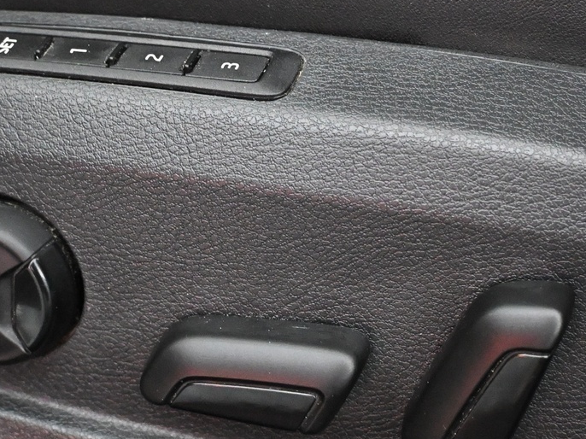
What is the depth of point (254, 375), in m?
0.304
